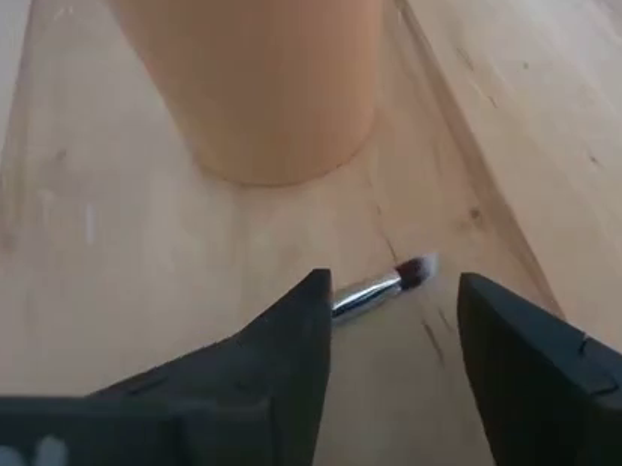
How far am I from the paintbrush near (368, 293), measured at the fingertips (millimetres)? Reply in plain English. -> Distance from the claw tips to the paintbrush near (368, 293) is estimated at 12 millimetres.
